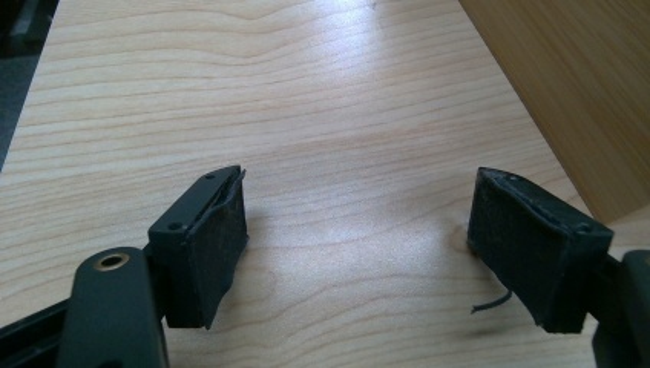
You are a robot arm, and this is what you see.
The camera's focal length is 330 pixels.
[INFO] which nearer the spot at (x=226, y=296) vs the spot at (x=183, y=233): The spot at (x=183, y=233)
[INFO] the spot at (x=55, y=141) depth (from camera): 12.5 cm
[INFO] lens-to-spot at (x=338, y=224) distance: 11.0 cm
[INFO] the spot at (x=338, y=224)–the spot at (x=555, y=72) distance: 9.2 cm
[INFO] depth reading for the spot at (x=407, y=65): 14.2 cm
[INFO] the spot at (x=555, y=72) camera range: 11.4 cm
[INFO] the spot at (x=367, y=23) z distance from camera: 15.3 cm
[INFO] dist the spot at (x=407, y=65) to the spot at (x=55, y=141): 14.2 cm
